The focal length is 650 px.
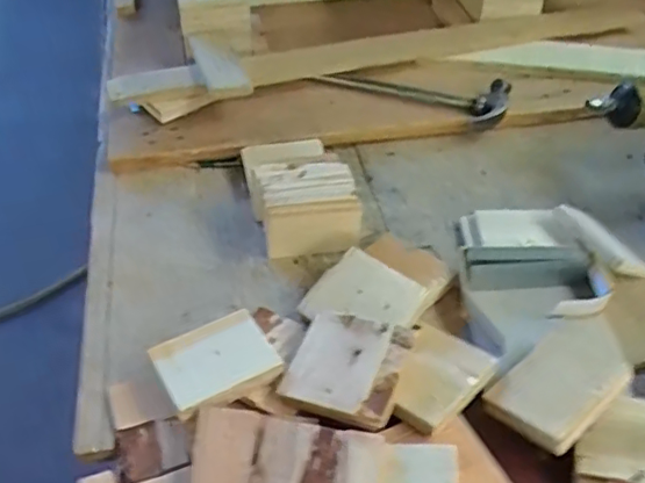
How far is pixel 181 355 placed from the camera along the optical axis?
0.516m

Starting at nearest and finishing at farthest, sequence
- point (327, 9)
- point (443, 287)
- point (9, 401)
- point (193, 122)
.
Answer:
1. point (443, 287)
2. point (193, 122)
3. point (327, 9)
4. point (9, 401)

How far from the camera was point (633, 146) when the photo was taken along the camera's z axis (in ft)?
2.569

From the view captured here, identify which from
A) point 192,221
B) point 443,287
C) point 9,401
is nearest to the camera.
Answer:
point 443,287

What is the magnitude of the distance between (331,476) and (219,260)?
0.852ft

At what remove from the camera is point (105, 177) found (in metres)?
0.705

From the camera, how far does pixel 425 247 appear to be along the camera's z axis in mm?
667

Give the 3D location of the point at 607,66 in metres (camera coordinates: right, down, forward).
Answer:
(0.376, -0.231, 0.879)

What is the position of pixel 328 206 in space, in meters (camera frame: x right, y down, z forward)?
(0.005, -0.034, 0.629)

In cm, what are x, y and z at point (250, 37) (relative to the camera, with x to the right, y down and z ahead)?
(-10.0, -28.3, 89.8)

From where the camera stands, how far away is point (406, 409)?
0.493 m

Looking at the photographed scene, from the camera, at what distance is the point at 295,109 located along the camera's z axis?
777 millimetres

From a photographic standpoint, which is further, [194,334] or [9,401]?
[9,401]

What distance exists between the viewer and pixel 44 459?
118.2 centimetres

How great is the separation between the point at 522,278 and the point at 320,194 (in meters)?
0.208

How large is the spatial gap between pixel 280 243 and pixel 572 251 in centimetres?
27.7

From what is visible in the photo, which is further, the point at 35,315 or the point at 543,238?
the point at 35,315

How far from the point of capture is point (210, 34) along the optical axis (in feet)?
2.743

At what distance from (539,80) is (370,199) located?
305 mm

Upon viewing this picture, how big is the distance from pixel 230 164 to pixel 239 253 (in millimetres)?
150

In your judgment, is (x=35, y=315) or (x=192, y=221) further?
(x=35, y=315)

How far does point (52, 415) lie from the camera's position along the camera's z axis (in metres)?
1.230

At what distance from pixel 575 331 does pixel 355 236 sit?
0.218 metres
